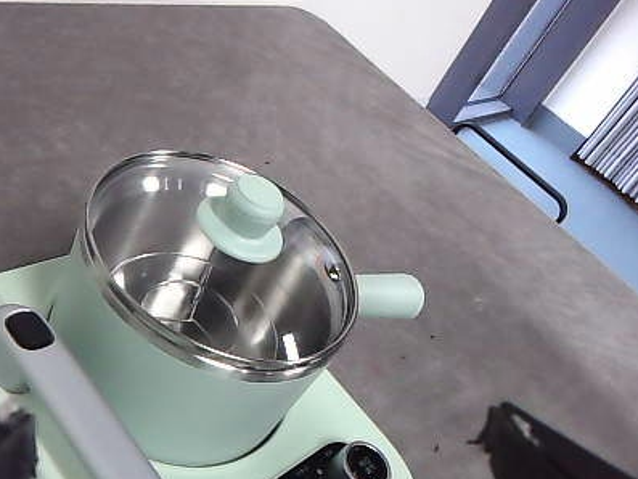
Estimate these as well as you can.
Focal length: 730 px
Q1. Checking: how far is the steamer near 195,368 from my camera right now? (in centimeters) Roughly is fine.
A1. The depth is 34 centimeters.

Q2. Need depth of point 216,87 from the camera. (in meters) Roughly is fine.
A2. Somewhere near 0.82 meters.

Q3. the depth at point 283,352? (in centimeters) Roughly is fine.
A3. That's 40 centimeters.

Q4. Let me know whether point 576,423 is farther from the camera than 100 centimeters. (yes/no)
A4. no

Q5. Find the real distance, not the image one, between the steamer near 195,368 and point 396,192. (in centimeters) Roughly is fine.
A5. approx 53 centimeters

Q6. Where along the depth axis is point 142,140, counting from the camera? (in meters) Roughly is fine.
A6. Somewhere near 0.68 meters.

